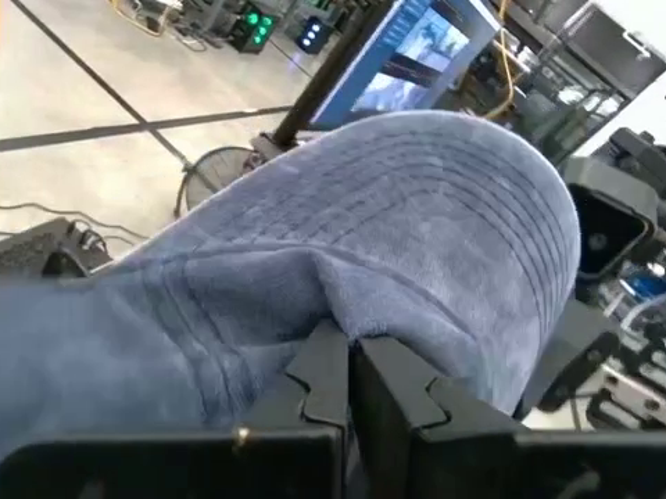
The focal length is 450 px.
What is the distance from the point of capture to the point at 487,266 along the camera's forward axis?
0.12m

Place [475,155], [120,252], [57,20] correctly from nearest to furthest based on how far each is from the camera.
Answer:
[475,155] → [120,252] → [57,20]

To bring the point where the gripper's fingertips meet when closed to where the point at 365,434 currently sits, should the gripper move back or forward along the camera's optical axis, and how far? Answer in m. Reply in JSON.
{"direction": "back", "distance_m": 0.023}

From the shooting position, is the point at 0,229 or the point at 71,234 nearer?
the point at 71,234

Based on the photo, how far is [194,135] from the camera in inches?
115.19

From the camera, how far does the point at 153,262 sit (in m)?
0.11

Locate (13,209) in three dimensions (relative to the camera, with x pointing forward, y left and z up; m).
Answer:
(1.661, 1.251, 0.155)

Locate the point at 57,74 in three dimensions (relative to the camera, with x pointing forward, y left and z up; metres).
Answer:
(2.452, 1.575, 1.004)

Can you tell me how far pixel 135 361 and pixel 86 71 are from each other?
3.16m

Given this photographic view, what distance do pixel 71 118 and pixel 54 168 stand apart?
0.46 m

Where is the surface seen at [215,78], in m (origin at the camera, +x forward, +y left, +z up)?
(3.830, 1.020, 1.482)

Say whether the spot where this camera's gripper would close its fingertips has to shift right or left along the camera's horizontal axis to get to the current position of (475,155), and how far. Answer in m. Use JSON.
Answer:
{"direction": "right", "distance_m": 0.036}

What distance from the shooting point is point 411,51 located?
3.505 feet

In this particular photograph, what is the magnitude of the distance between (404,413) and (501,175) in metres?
0.08

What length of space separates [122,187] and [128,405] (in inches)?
90.20

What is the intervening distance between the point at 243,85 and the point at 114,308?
4373mm

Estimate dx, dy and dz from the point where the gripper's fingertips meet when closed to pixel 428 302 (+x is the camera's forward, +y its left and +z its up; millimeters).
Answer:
(0, -20, 7)

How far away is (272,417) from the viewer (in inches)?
2.37

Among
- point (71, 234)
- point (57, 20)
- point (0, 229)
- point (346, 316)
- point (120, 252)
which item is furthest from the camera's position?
point (57, 20)

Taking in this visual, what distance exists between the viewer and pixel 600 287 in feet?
0.81

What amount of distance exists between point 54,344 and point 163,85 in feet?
11.35

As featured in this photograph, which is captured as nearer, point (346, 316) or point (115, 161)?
point (346, 316)

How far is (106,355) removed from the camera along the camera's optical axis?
0.349 ft

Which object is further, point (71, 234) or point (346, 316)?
point (71, 234)

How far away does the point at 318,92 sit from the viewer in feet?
3.20

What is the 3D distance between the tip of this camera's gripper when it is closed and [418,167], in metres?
0.05

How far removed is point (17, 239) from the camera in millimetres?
934
